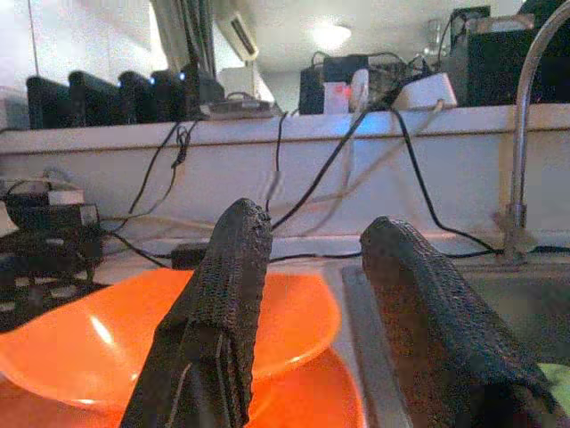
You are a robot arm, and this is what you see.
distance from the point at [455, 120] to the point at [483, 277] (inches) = 9.5
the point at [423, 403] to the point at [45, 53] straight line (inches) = 39.4
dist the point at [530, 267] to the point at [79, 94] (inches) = 32.2
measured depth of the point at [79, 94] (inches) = 26.2
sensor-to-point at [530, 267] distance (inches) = 20.8
